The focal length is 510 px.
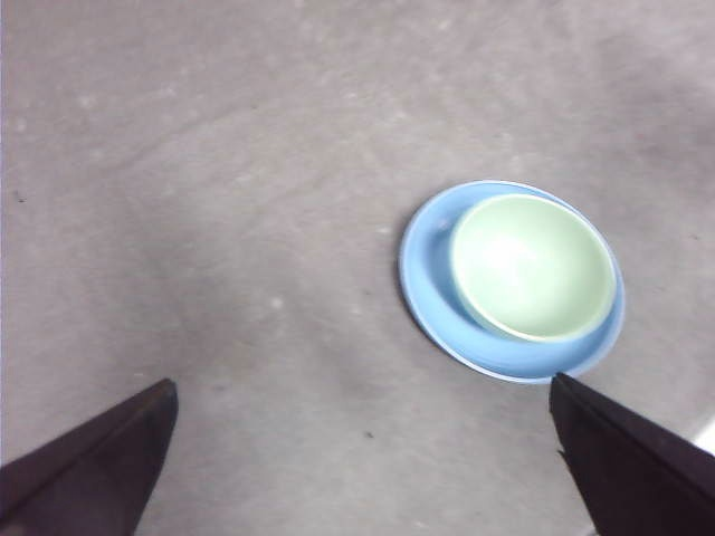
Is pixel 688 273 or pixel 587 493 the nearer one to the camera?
pixel 587 493

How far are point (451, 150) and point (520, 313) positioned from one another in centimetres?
19.7

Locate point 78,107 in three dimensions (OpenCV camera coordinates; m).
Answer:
(-0.293, -0.164, 0.519)

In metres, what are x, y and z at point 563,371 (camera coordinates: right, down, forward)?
(0.166, 0.087, 0.428)

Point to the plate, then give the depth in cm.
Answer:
(427, 269), 46.7 cm

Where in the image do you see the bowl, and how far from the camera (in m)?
(533, 266), 0.487 m

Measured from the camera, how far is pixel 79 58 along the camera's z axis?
1.802 feet

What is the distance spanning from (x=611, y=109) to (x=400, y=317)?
376 millimetres

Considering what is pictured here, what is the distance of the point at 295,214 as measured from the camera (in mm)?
488

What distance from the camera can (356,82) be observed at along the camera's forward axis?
0.577 m

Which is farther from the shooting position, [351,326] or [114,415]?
[351,326]

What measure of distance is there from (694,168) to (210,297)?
53.8 centimetres

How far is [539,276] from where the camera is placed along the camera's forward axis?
0.483 meters

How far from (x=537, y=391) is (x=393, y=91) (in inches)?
14.07

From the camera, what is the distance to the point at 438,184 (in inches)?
20.57

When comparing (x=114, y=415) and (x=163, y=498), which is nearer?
(x=114, y=415)

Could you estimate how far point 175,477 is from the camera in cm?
37.3

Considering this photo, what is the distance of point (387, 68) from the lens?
0.591 metres

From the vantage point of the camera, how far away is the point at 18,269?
1.424 feet
